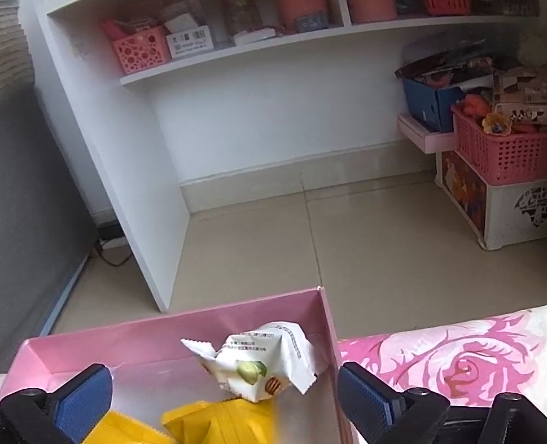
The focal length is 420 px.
Operator: So how far away from us is the white packet located at x=259, y=366 in this picture?
Robot: Approximately 9.5 in.
Operator: ok so the pink basket located at x=502, y=146 and the yellow pouch located at x=225, y=437, which one is further away from the camera in this shot
Robot: The pink basket.
Operator: I need the depth offset of the point at x=321, y=240 relative to the rose-patterned cloth located at x=479, y=364, please.
Robot: Approximately 28.2 in.
Operator: Estimate the distance between the camera and the point at x=492, y=334.
Robot: Approximately 10.8 in.
Operator: Tell me how far it is between the point at x=393, y=401 and the yellow pouch located at x=225, y=437.
Robot: Approximately 5.1 in.
Operator: Depth estimate for the point at x=393, y=401, please.
Robot: Approximately 3.8 in.
Operator: Which of the two, the point at x=516, y=13 or the point at x=215, y=181, is further from the camera?
Robot: The point at x=215, y=181.
